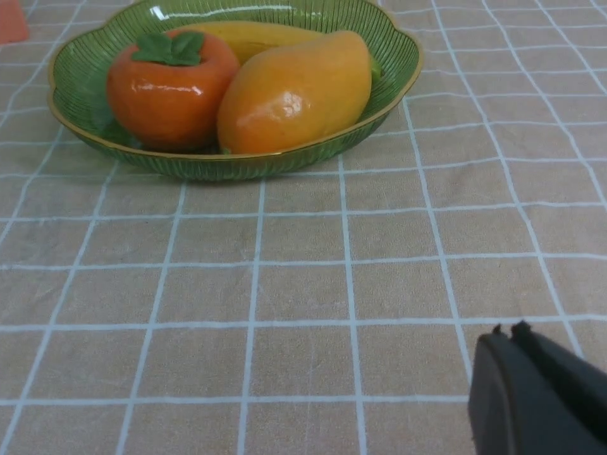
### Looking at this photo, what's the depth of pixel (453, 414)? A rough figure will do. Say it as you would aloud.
Two hundred thirty-two millimetres

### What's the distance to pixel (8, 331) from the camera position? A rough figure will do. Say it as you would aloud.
Two hundred sixty-nine millimetres

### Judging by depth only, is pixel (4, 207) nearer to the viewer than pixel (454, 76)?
Yep

